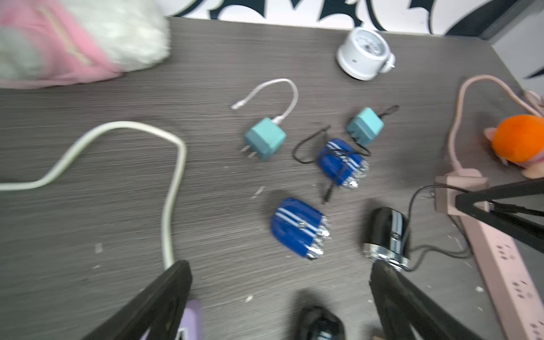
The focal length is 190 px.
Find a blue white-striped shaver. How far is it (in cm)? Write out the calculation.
Pixel: (299, 227)
Edge pixels: (274, 212), (324, 242)
Size in pixels = √((324 - 274)² + (242 - 212)²) = 58 px
Actual size ≈ 6.7 cm
Distance = focal length × actual size / size in pixels = 190 × 6.7 / 58 = 21.9 cm
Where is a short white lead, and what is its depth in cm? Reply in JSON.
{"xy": [294, 100], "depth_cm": 33.9}
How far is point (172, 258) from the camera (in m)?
0.220
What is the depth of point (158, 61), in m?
0.319
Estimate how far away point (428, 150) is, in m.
0.349
